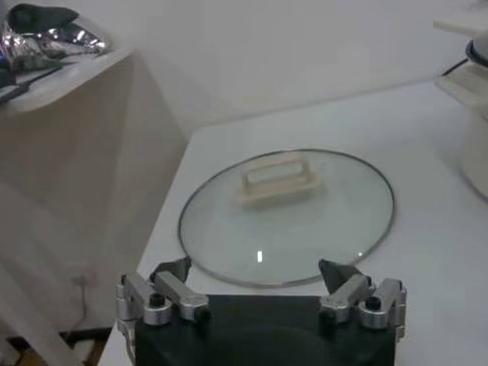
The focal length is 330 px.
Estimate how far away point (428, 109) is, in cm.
57.1
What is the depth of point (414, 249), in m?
0.331
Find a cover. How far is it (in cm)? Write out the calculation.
Pixel: (287, 215)
Edges: (177, 229), (395, 207)
Apparent span = √((395 − 177)² + (229 − 207)²) = 219 px
Physical span ≈ 27.7 cm
Distance from the camera = focal length × physical span ÷ apparent span = 330 × 27.7 ÷ 219 = 41.7 cm
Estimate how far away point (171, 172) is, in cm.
82.9
